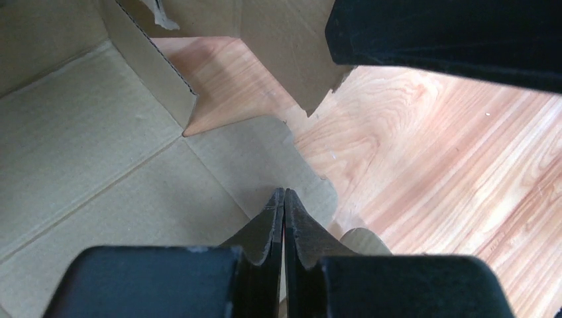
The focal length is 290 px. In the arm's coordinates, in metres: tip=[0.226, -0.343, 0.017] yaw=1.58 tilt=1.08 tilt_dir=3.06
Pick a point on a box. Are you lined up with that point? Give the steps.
Box: pixel (110, 181)
Where the gripper would land if lowered straight down: (281, 195)
Error right in the image ≈ -0.084 m
Error up in the image ≈ 0.004 m
Image right, in the arm's axes = (cos(yaw), sin(yaw)) = (cos(1.58), sin(1.58)) = (-0.009, 1.000)
Image up, in the arm's axes = (-sin(yaw), cos(yaw)) = (-1.000, -0.009)
Move = error right · image right + error up · image up = -0.084 · (-0.009, 1.000) + 0.004 · (-1.000, -0.009) = (-0.003, -0.084) m
New position = tip + move = (0.226, -0.343) + (-0.003, -0.084) = (0.223, -0.427) m
Length of the move = √((-0.003)² + (-0.084)²) = 0.084 m
Lined up (within 0.02 m)? 0.084 ≥ 0.02, so no
